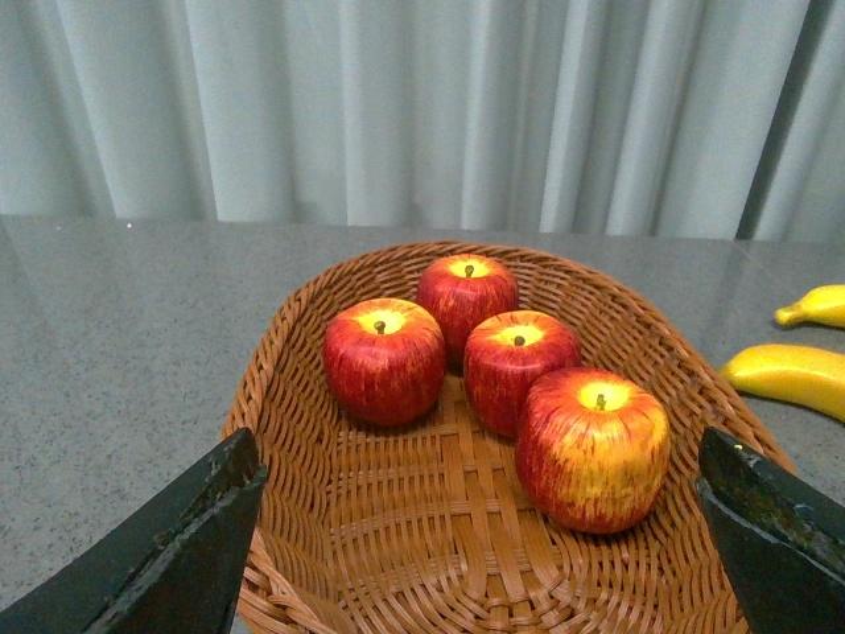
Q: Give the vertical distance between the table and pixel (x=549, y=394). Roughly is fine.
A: Its height is 8 cm.
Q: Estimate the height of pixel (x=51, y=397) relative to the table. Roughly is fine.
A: Its height is 0 cm.
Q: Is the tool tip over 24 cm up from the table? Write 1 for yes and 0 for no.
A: 0.
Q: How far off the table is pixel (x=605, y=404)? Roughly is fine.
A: It's 8 cm up.
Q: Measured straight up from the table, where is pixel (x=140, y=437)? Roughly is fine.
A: Its height is 0 cm.
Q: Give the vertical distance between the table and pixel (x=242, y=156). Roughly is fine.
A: It's 8 cm up.
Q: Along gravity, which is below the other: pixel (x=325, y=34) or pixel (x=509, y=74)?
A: Pixel (x=509, y=74) is lower.
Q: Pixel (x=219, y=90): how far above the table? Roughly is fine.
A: It's 15 cm up.
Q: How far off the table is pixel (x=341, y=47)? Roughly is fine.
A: It's 20 cm up.
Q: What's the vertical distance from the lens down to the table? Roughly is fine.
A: It's 22 cm up.
